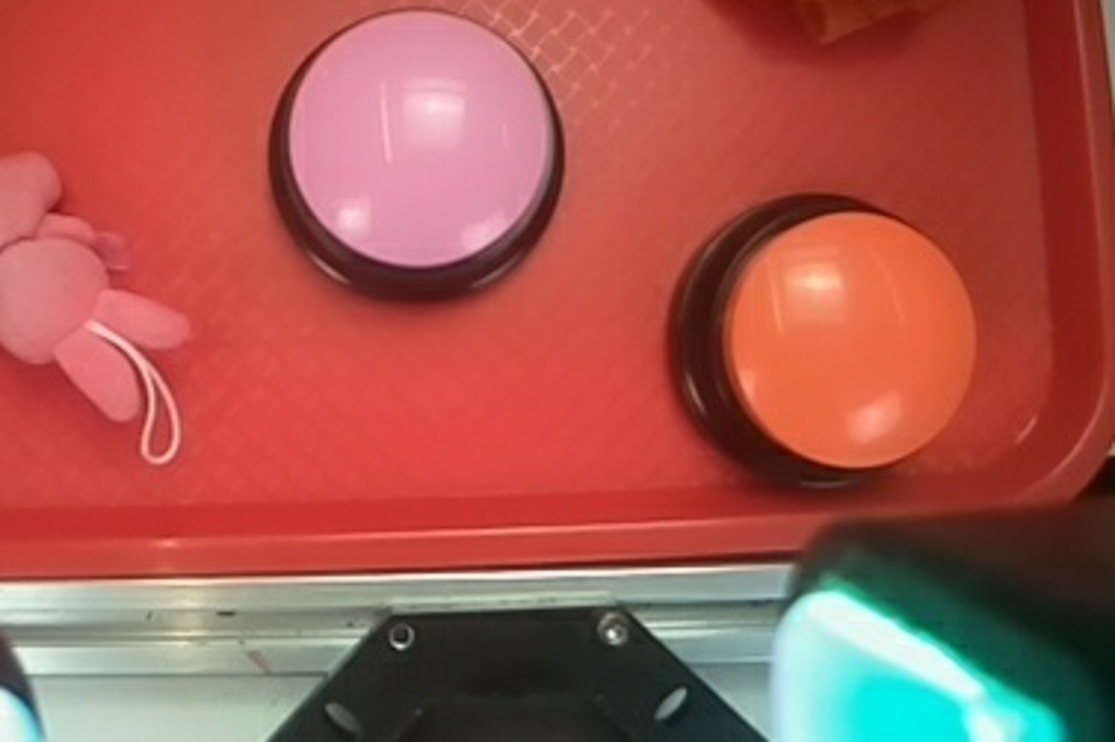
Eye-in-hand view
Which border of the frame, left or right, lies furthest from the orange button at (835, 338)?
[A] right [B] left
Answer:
B
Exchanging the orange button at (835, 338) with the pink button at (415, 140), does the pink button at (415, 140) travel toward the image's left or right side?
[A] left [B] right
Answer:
B
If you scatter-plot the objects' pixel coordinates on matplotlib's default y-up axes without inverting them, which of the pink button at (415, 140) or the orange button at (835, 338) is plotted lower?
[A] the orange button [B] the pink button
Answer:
B
